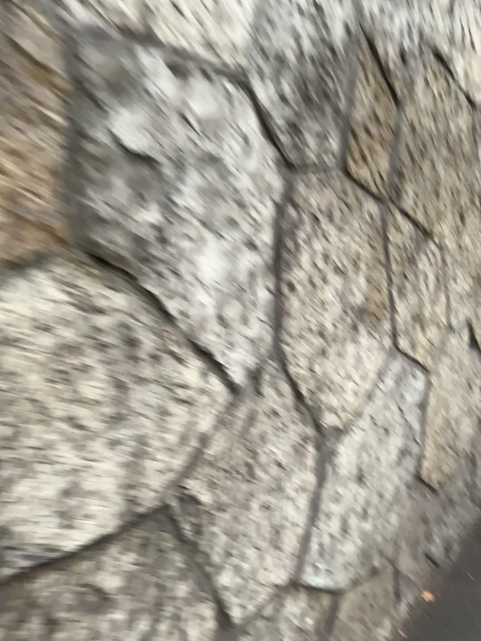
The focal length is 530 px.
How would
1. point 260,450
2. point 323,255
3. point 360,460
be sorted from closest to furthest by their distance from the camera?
point 260,450 → point 323,255 → point 360,460

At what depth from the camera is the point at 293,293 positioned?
103 cm

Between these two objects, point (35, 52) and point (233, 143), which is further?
point (233, 143)

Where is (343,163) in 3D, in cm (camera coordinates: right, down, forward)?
(22, -32, 112)

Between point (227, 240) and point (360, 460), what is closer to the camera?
point (227, 240)

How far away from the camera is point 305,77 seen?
0.99 meters

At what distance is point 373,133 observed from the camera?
1204 millimetres

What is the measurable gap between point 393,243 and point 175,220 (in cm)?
73

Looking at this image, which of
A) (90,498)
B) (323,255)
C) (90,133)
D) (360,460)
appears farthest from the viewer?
(360,460)

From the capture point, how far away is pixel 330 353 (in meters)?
1.15

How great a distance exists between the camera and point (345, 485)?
4.26ft

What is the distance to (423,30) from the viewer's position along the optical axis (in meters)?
1.34

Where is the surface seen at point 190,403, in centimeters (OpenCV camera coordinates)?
(-8, 14, 84)

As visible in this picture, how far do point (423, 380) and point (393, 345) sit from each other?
28cm

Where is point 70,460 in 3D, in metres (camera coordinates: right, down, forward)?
(-0.22, 0.19, 0.69)

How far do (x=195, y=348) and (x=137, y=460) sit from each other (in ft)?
0.61

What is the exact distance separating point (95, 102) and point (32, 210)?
0.52 feet

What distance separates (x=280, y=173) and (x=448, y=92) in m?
0.85

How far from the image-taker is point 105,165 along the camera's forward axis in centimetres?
68

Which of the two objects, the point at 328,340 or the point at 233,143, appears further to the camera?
the point at 328,340

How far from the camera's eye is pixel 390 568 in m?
1.56

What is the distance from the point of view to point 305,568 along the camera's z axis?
120 centimetres

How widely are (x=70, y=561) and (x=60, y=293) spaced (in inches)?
14.3
